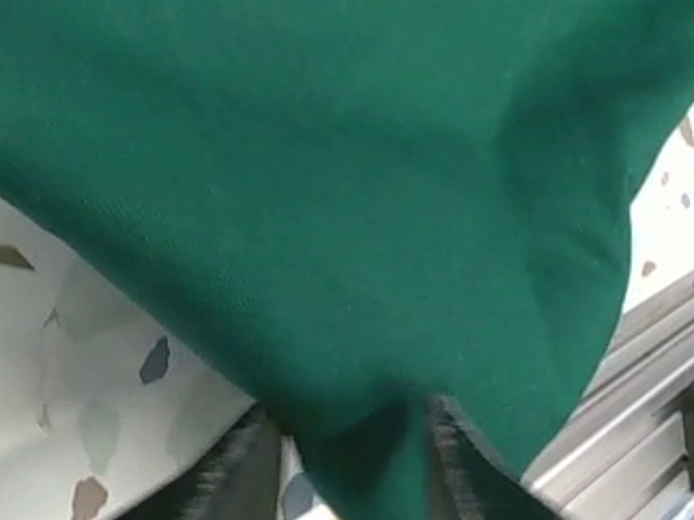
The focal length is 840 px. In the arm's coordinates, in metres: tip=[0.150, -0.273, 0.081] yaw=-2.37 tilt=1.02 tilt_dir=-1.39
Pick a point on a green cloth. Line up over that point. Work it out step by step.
Green cloth: pixel (336, 39)
Where the gripper would land: (310, 400)
Gap right in the picture ≈ 0.017 m
Gap up in the picture ≈ 0.072 m
Picture right, in the arm's axes = (cos(yaw), sin(yaw)) = (cos(-2.37), sin(-2.37)) = (-0.717, -0.697)
Picture up, in the arm's axes = (-sin(yaw), cos(yaw)) = (0.697, -0.717)
Move = gap right * picture right + gap up * picture up = 0.017 * (-0.717, -0.697) + 0.072 * (0.697, -0.717) = (0.038, -0.063) m
Goal = tip + move = (0.150, -0.273) + (0.038, -0.063) = (0.188, -0.336) m
Length of the move = sqrt(0.038^2 + (-0.063)^2) = 0.074 m
Lined up already (within 0.02 m)? 0.074 >= 0.02, so no
